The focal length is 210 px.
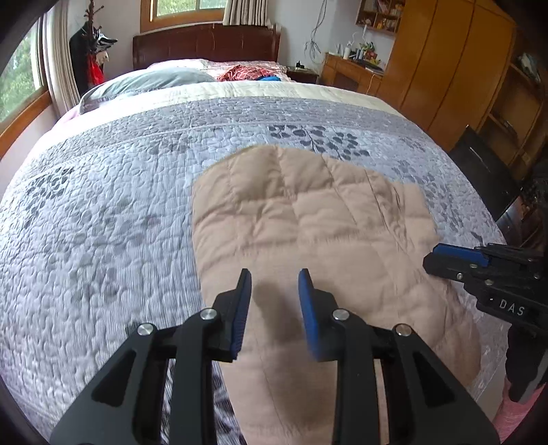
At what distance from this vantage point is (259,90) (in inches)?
20.47

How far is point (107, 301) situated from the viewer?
159 mm

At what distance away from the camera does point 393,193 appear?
0.19 m

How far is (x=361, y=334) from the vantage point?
6.5cm

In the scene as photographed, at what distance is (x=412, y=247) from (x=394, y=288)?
52 millimetres

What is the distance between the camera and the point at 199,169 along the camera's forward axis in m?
0.28

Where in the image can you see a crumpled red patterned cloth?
(243,73)

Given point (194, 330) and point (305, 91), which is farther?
point (305, 91)

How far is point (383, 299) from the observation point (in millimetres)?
126

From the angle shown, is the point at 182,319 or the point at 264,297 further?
the point at 182,319

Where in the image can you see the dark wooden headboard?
[206,45]

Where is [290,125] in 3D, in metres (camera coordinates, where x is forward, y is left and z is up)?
(0.393, -0.030, 0.203)

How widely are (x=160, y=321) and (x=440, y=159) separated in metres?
0.72

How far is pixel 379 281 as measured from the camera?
0.441 feet

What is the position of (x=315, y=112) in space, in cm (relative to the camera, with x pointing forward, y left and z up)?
(45.1, -9.7, 27.2)

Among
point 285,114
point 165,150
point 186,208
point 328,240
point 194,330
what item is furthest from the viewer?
point 285,114

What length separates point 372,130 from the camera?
45.1 cm

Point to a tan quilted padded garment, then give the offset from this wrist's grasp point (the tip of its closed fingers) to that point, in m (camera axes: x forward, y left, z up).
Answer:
(308, 223), offset (0.031, -0.026, 0.037)

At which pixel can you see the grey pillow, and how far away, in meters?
(147,82), 0.645 meters

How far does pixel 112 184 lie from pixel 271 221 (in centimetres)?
26.7

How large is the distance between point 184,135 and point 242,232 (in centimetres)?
28.6
